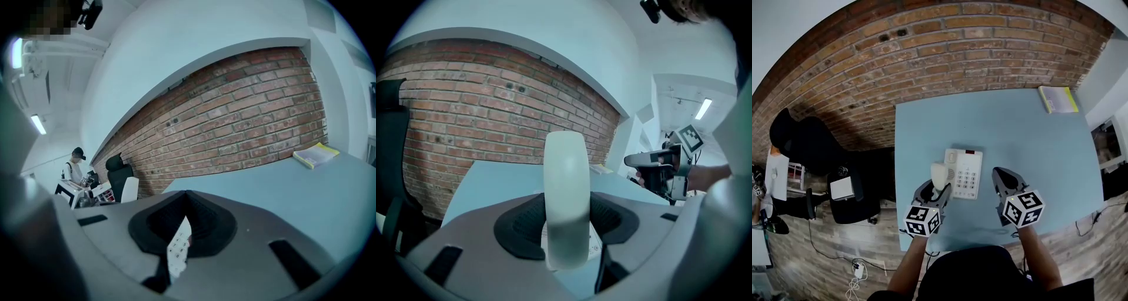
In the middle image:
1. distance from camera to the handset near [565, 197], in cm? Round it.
Its depth is about 8 cm.
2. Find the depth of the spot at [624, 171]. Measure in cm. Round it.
The camera is 105 cm from the spot at [624, 171].
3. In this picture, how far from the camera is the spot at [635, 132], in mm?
Approximately 923 mm.
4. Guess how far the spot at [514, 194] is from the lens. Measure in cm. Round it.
Roughly 30 cm from the viewpoint.
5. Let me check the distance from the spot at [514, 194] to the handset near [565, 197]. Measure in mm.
Approximately 320 mm.
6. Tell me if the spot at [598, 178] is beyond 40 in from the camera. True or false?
False.
